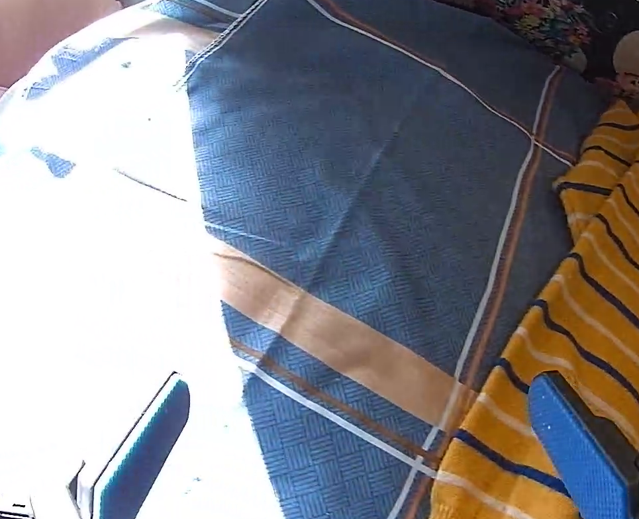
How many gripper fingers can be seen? Two
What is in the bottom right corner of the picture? A blue gripper finger
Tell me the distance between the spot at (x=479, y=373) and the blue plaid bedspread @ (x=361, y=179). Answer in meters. 0.121 m.
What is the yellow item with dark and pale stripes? It is a striped piece of knitted fabric, probably a garment such as a sweater.
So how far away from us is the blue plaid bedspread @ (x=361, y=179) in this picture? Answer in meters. 0.223 m.
